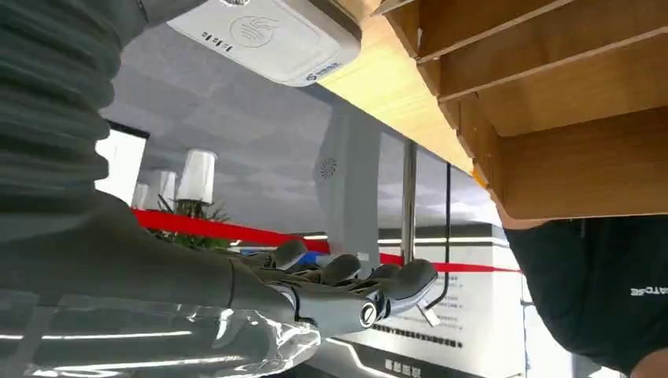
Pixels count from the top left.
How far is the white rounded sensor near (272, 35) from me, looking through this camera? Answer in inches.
9 inches
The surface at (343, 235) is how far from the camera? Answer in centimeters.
124 centimeters
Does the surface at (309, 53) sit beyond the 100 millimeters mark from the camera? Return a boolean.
True
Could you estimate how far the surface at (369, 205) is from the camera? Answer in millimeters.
1340 millimeters
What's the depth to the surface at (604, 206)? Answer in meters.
0.20 meters
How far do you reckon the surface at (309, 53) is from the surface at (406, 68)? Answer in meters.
0.10 meters
